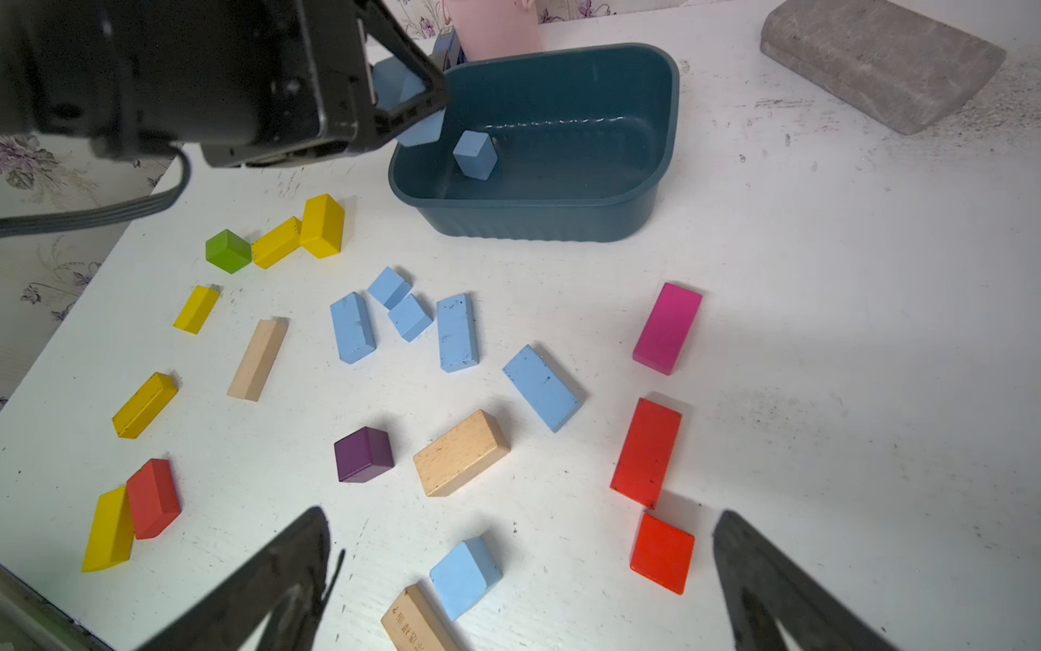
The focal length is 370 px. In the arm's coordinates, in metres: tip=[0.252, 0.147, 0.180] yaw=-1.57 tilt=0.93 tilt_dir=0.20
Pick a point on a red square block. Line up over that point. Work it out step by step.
Red square block: pixel (149, 486)
Spot straight below the gripper: (589, 518)
Offset right in the image ≈ -0.394 m
Offset up in the image ≈ 0.017 m
Image right, in the arm's axes = (cos(yaw), sin(yaw)) = (cos(-1.57), sin(-1.57)) = (0.001, -1.000)
Image up, in the arm's axes = (-sin(yaw), cos(yaw)) = (1.000, 0.001)
Move = offset right × image right + offset up × image up = -0.394 × (0.001, -1.000) + 0.017 × (1.000, 0.001) = (0.017, 0.394) m
Goal = tip + move = (0.252, 0.147) + (0.017, 0.394) = (0.269, 0.541) m
Distance to move = √(0.017² + 0.394²) = 0.394 m
Lined up already (within 0.02 m)? 0.394 ≥ 0.02, so no
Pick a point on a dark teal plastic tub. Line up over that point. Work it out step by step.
Dark teal plastic tub: pixel (576, 112)
Spot straight below the gripper: (589, 518)
Offset right in the image ≈ 0.012 m, ignoring height (the point only appears left of the landing spot because of the viewpoint)
Offset up in the image ≈ 0.347 m
Image right, in the arm's axes = (cos(yaw), sin(yaw)) = (cos(-1.57), sin(-1.57)) = (0.001, -1.000)
Image up, in the arm's axes = (-sin(yaw), cos(yaw)) = (1.000, 0.001)
Move = offset right × image right + offset up × image up = 0.012 × (0.001, -1.000) + 0.347 × (1.000, 0.001) = (0.347, -0.012) m
Goal = tip + move = (0.252, 0.147) + (0.347, -0.012) = (0.599, 0.135) m
Distance to move = √(0.347² + (-0.012)²) = 0.347 m
Lined up already (within 0.02 m)? 0.347 ≥ 0.02, so no
